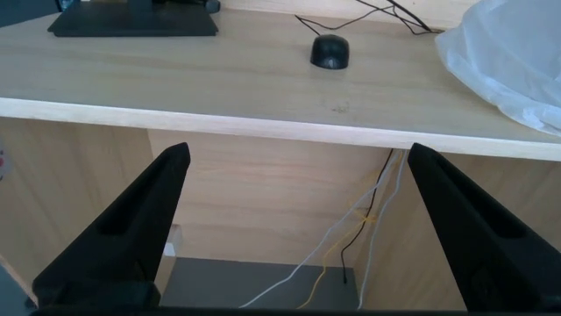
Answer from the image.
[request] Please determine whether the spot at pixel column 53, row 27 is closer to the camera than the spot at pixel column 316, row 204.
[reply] Yes.
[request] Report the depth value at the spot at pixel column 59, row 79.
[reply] Roughly 0.277 m.
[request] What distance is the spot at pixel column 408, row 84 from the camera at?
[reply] Roughly 0.332 m.
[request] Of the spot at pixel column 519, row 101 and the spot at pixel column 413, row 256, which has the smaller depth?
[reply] The spot at pixel column 519, row 101.
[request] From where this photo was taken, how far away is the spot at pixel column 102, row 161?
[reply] Roughly 0.583 m.
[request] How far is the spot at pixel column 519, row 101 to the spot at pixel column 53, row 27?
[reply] Roughly 0.557 m.
